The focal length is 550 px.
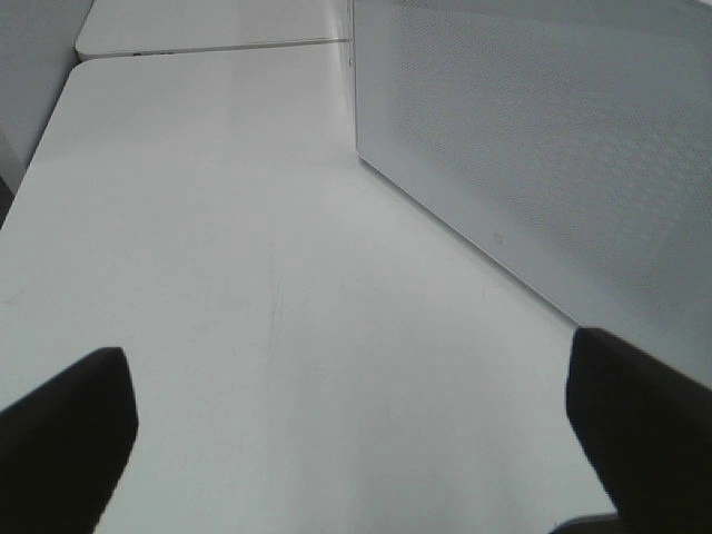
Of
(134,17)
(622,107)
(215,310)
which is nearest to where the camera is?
(622,107)

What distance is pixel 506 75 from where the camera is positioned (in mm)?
349

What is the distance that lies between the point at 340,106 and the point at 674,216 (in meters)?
0.39

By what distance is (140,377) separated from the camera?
16.20 inches

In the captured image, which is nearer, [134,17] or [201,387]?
[201,387]

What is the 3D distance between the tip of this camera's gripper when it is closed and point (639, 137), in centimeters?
25.1

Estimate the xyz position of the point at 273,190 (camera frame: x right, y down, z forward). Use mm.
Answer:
(-79, -51, 534)

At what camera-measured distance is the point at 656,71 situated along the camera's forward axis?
27.4 centimetres

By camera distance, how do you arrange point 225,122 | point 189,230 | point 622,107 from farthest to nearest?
point 225,122 → point 189,230 → point 622,107

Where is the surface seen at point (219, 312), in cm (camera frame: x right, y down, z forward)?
(-10.9, 5.6, 44.7)

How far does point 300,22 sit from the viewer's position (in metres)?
0.74

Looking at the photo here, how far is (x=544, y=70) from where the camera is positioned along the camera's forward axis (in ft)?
1.07

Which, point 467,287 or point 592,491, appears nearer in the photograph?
point 592,491

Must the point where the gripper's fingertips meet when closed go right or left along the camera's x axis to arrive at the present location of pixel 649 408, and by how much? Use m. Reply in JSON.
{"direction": "right", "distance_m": 0.050}

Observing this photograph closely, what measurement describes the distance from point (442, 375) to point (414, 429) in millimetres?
46

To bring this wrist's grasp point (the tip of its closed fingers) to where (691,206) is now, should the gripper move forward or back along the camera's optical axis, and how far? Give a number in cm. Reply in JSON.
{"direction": "forward", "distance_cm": 17.3}

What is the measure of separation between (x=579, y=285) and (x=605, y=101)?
0.14 metres

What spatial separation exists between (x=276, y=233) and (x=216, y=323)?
0.10m

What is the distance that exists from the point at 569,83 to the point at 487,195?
0.12 m

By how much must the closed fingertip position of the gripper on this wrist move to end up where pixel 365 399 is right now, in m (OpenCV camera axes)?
(0.008, 0.081, 0.273)

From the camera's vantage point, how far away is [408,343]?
16.58 inches

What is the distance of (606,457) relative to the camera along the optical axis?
0.11 m

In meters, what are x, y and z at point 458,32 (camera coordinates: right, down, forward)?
(0.069, -0.138, 0.363)

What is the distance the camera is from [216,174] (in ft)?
1.81

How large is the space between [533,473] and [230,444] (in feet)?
0.66

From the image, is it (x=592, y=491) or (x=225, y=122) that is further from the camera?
(x=225, y=122)

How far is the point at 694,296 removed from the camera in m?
0.32
